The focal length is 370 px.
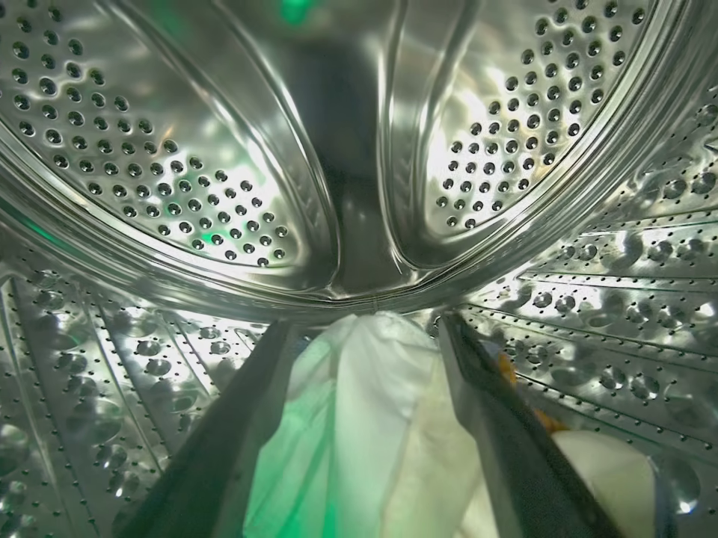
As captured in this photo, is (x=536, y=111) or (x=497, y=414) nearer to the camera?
(x=497, y=414)

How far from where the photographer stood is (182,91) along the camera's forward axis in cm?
23.9

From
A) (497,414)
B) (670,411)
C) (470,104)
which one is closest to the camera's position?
(497,414)

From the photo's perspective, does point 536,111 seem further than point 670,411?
Yes

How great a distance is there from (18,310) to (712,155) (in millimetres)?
422

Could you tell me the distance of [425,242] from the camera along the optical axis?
0.304 meters

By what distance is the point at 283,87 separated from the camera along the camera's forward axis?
22.9cm

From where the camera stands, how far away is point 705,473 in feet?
0.491

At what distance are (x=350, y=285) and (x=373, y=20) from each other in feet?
0.667

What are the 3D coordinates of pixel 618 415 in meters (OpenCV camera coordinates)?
(0.138, 0.078, 0.188)

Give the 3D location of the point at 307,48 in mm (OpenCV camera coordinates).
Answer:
(-31, -129, 213)

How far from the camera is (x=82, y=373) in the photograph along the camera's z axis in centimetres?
22.7

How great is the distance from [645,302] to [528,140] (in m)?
0.133

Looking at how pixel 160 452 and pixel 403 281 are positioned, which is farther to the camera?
pixel 403 281

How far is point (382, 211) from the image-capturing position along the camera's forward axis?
11.14 inches

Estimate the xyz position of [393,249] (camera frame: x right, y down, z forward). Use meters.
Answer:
(0.029, -0.016, 0.307)

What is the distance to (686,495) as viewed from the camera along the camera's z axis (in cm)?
15.1

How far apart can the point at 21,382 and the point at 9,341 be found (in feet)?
0.086

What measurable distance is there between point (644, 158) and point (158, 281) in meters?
0.370

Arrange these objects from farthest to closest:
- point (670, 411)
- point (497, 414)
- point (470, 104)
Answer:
point (470, 104)
point (670, 411)
point (497, 414)

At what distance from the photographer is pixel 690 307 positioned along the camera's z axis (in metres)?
0.186

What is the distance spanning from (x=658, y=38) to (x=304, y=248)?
0.938ft

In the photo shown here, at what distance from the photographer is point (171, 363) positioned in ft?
0.856
